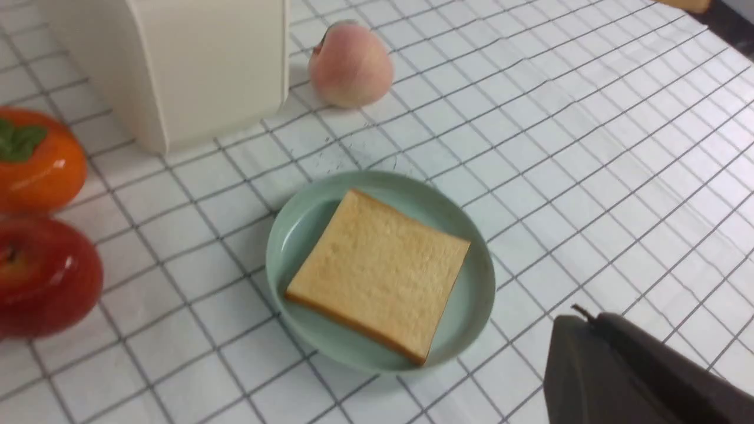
Q1. For a 400 millimeters opening, is the plate located at column 302, row 219 narrow enough? Answer yes or no.
A1. Yes

